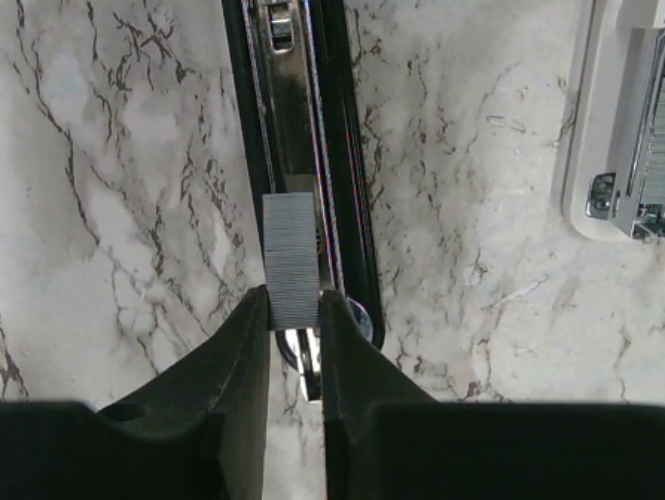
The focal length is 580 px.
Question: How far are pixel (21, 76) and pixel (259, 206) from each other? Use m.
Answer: Estimated: 0.080 m.

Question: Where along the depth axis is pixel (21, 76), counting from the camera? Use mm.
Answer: That's 168 mm.

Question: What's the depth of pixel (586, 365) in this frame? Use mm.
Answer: I'd say 208 mm.

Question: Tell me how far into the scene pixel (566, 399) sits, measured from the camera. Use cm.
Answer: The depth is 21.4 cm.

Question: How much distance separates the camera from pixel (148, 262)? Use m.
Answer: Approximately 0.192 m.

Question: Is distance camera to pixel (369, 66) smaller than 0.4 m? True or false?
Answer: true

